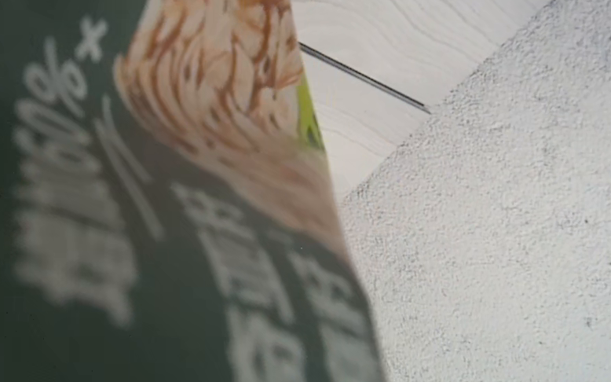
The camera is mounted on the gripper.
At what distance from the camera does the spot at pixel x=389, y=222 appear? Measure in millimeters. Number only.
524
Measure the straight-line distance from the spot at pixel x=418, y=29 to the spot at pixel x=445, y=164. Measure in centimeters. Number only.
11.4
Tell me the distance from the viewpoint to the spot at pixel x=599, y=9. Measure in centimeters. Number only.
41.8
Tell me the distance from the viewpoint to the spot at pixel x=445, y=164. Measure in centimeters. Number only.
49.0
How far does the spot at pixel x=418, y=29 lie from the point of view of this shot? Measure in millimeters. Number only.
438
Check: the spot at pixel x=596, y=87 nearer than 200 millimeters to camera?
No
